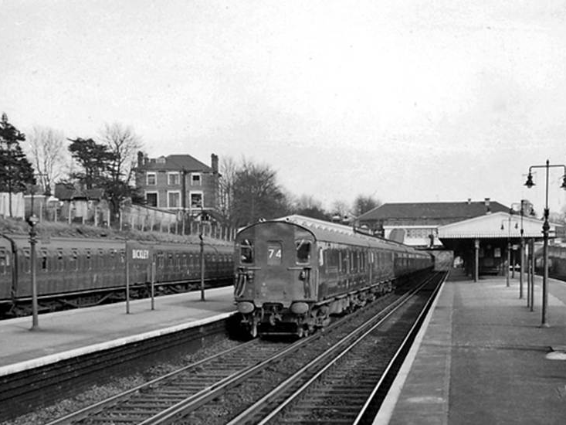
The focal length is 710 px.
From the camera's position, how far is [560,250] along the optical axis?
260ft

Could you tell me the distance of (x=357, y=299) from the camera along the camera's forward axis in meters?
25.6

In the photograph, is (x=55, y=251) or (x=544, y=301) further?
(x=55, y=251)

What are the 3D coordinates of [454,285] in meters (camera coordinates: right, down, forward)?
(10.43, 4.44, 42.69)

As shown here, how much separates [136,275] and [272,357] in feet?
47.3

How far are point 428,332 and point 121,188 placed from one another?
47386 mm

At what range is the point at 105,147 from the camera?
207 ft

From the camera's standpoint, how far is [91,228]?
143 feet

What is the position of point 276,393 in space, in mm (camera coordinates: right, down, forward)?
(-110, 2892, 11270)

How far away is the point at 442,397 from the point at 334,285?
10.3 meters

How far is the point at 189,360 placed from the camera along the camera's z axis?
15242 mm

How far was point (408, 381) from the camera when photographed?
1073 centimetres

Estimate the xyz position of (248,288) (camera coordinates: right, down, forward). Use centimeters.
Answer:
(-86, 189, 1755)

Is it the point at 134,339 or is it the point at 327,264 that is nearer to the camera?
the point at 134,339

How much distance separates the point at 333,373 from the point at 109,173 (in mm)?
52674

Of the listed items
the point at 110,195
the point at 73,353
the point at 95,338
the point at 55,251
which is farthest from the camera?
the point at 110,195

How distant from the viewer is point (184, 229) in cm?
5659

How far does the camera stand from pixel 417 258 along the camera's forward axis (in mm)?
61605

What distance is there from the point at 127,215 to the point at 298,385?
42.6 meters

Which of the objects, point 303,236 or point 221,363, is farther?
point 303,236

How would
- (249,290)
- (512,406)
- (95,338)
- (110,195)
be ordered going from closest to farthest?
(512,406)
(95,338)
(249,290)
(110,195)

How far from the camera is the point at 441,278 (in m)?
66.3

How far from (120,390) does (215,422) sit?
279 centimetres
